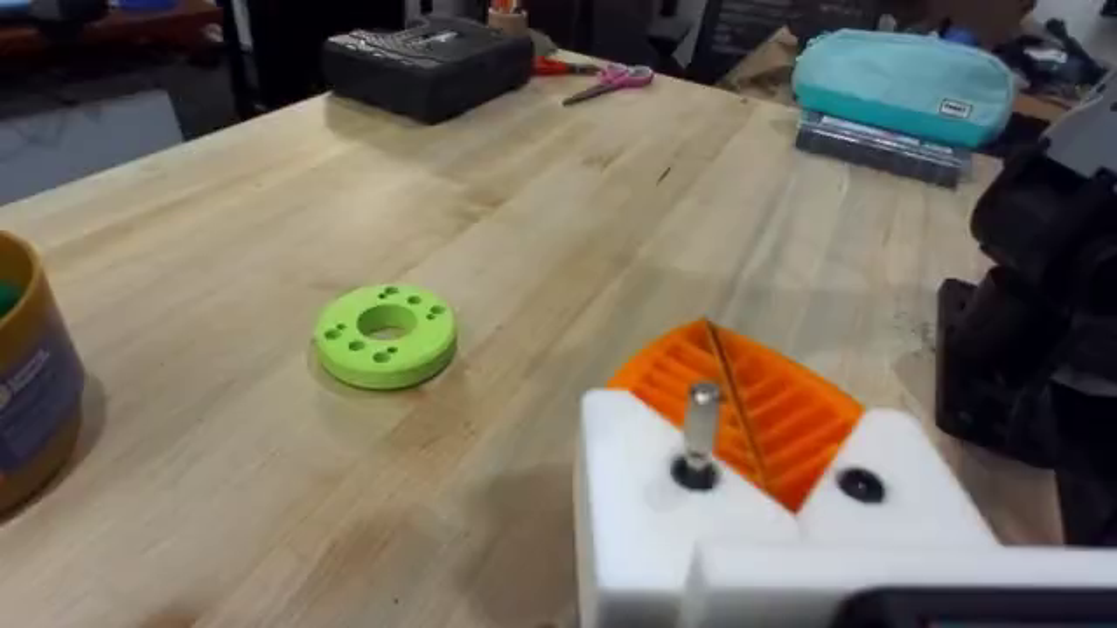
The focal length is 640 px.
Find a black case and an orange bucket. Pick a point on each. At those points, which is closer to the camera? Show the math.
Black case: at (428, 70), depth: about 69.1 cm
Orange bucket: at (41, 365), depth: about 28.7 cm
Comparison: 28.7 < 69.1
Closer to the camera: orange bucket
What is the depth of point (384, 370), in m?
0.376
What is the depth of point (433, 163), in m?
0.647
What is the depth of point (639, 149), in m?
0.728
